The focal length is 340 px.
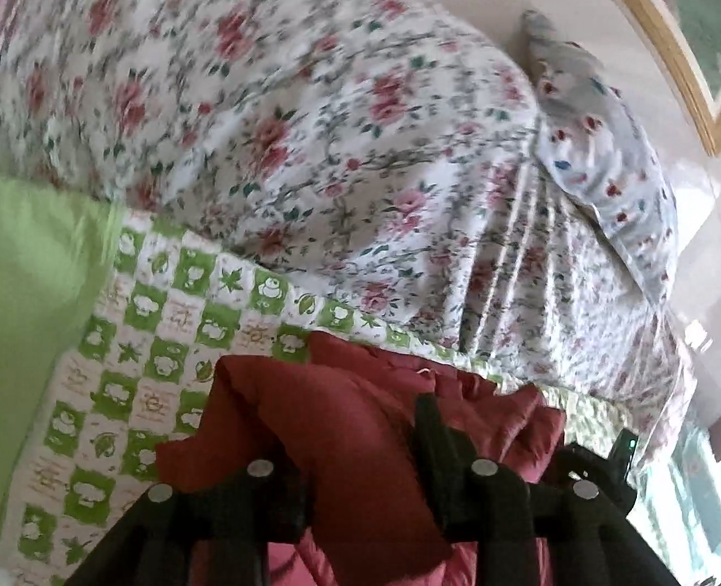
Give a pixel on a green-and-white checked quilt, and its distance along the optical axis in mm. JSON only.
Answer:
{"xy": [128, 351], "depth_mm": 270}

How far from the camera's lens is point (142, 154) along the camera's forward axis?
0.255 meters

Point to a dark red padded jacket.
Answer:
(366,440)

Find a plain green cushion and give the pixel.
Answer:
(6, 296)

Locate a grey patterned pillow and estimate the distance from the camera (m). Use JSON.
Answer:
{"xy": [604, 158], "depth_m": 0.342}

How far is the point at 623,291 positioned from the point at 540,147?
0.437 metres

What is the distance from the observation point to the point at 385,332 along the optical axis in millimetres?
402

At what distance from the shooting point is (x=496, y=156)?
306 mm

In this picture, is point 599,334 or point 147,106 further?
point 599,334

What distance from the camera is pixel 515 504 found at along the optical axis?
0.059 metres

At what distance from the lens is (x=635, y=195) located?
0.377 meters

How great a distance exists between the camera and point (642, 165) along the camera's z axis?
0.354 meters

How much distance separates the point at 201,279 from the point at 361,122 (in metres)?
0.213

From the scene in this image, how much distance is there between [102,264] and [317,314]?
0.240m

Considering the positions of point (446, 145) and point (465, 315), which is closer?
point (446, 145)

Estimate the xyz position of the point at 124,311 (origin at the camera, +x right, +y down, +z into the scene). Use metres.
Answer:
(-0.236, 0.014, 0.282)

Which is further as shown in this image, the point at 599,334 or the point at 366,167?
the point at 599,334

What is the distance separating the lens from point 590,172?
0.353 m

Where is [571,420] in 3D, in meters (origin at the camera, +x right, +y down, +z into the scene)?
(0.438, 0.259, 0.572)

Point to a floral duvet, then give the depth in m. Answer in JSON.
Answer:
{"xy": [289, 135], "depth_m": 0.268}

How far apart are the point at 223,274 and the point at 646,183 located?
0.596 m

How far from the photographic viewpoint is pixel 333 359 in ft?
1.063
